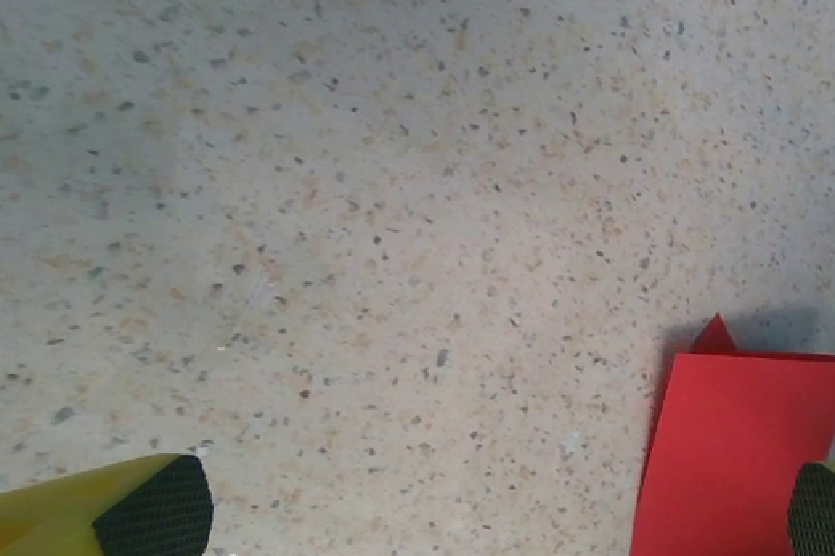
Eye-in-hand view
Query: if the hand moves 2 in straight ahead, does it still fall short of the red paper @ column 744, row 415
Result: yes
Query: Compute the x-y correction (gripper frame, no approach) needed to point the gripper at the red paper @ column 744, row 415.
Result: right: 3.8 in, then down: 3.7 in
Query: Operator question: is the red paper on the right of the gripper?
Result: yes
